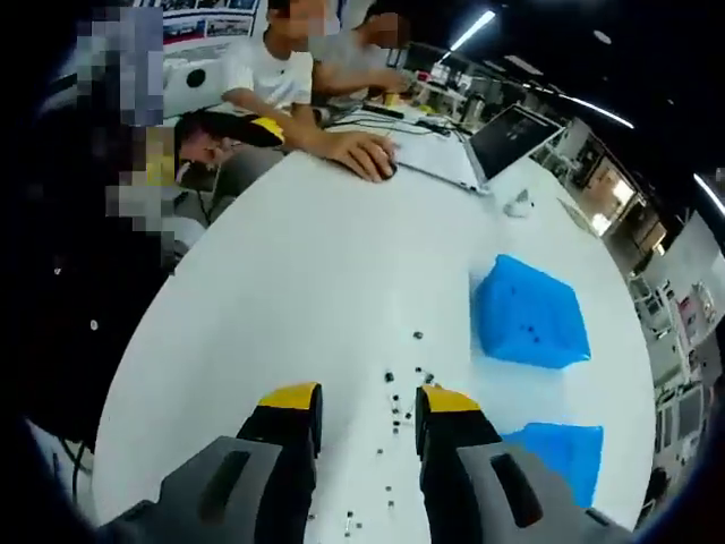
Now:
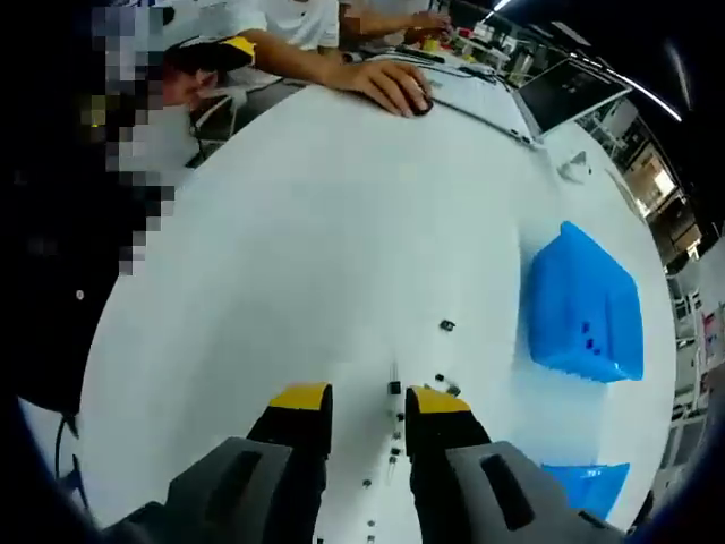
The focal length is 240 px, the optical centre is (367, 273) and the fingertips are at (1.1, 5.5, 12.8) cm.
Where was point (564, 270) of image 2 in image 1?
[503, 290]
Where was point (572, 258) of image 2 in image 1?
[508, 281]
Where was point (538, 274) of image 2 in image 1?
[483, 294]
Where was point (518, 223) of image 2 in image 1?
[466, 258]
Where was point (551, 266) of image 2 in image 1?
[492, 288]
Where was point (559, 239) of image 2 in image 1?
[495, 268]
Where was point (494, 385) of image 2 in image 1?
[459, 373]
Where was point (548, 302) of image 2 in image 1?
[492, 314]
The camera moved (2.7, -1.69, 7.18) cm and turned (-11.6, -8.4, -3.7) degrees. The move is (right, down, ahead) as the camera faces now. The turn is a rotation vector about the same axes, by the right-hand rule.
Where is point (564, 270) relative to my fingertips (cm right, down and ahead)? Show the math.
In image 1: (503, 290)
Lens distortion: too large to triangulate
Estimated depth ≈ 14.0 cm
Right of the camera ≈ 15.3 cm
Down from the camera ≈ -0.2 cm
From the fingertips = (right, down, depth) − fingertips = (15.3, -0.2, 14.0) − (1.1, 5.5, 12.8) = (14.2, -5.7, 1.2) cm
Between the fingers? no
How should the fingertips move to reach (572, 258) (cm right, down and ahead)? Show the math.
In image 1: (508, 281)
Lens distortion: too large to triangulate
Estimated depth ≈ 13.5 cm
Right of the camera ≈ 15.9 cm
Down from the camera ≈ -1.1 cm
From the fingertips = (right, down, depth) − fingertips = (15.9, -1.1, 13.5) − (1.1, 5.5, 12.8) = (14.8, -6.6, 0.7) cm
Between the fingers? no
